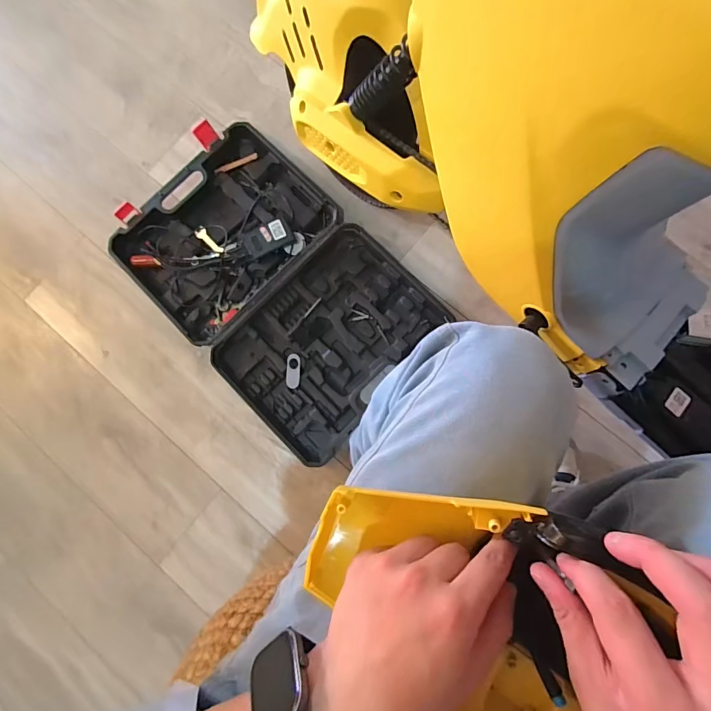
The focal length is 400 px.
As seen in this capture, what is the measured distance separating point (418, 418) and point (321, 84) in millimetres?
552

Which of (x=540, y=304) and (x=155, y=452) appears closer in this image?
(x=540, y=304)

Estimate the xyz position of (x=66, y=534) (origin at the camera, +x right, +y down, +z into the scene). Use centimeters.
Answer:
(-56.7, 35.1, 78.6)

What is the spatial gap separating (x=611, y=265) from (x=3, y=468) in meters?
1.131

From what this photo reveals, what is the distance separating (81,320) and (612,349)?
0.978 m

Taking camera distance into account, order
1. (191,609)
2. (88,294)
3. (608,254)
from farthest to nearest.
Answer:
(88,294), (191,609), (608,254)

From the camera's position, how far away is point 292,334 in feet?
2.681

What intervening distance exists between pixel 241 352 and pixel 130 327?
0.256 m

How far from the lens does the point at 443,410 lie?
0.308 meters

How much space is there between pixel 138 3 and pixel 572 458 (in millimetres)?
1393

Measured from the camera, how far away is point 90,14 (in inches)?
37.41

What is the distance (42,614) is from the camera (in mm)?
796

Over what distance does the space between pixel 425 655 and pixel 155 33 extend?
1280mm

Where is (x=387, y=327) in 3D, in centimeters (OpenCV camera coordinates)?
(6.5, -5.8, 82.0)

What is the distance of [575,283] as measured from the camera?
1.613 ft

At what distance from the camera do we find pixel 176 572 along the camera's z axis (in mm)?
792

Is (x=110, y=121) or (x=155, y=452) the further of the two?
(x=110, y=121)

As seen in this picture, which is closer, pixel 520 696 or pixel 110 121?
pixel 520 696

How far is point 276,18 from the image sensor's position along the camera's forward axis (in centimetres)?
61.0

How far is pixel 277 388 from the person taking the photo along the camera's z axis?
32.19 inches

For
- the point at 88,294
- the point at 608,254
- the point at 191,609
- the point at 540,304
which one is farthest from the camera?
the point at 88,294

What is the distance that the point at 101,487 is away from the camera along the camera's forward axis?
80.5 centimetres

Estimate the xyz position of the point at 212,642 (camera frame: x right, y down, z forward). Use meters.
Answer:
(-0.177, 0.355, 0.496)
